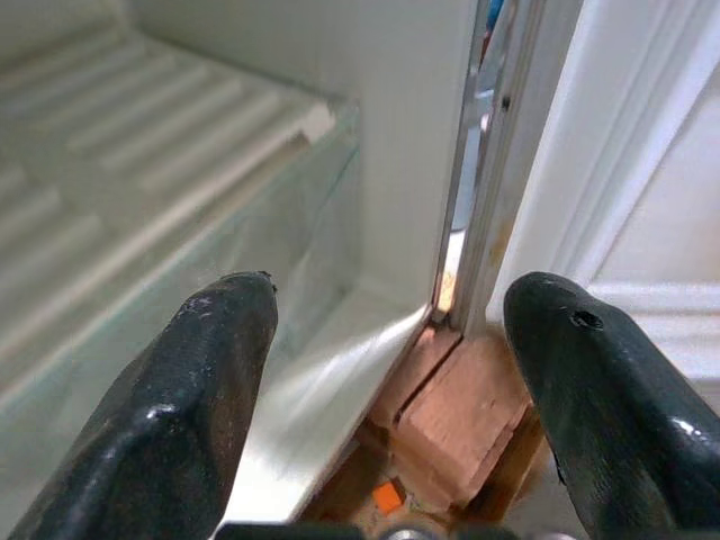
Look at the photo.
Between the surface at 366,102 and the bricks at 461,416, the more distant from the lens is the bricks at 461,416.
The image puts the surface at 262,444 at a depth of 40.4 cm.
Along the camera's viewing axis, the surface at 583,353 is 7.2 cm out.
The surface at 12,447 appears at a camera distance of 21.7 cm.
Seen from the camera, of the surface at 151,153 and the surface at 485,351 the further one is the surface at 485,351.
